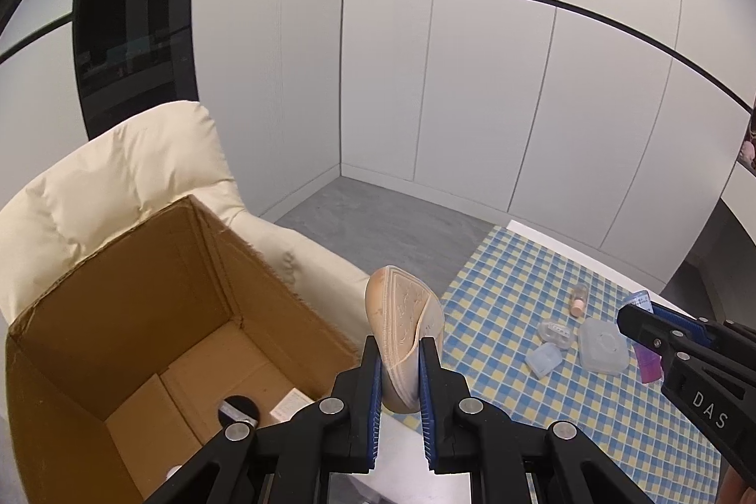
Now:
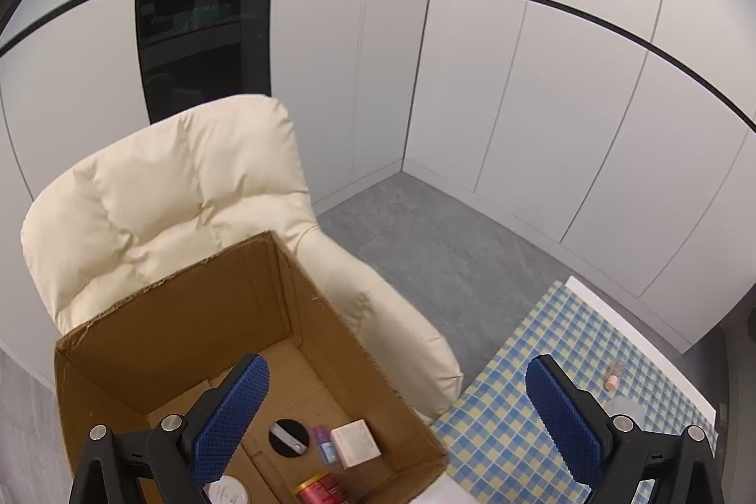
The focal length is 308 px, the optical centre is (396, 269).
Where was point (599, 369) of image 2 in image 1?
[560, 298]
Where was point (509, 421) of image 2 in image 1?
[469, 361]
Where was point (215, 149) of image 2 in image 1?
[146, 152]
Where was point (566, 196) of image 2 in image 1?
[503, 163]
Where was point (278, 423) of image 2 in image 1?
[227, 400]
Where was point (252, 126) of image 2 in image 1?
[177, 126]
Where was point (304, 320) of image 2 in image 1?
[235, 287]
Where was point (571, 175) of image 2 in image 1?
[504, 142]
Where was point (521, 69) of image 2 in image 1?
[437, 52]
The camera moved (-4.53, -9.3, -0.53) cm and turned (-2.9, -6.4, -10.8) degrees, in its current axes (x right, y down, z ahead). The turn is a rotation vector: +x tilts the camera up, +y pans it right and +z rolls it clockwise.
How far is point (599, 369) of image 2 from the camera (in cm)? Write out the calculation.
Same point in image 1: (560, 298)
Lens distortion: too large to triangulate
Depth: about 42.5 cm
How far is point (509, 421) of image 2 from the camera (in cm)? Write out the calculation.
Same point in image 1: (469, 361)
Lens distortion: too large to triangulate
Depth: about 36.4 cm
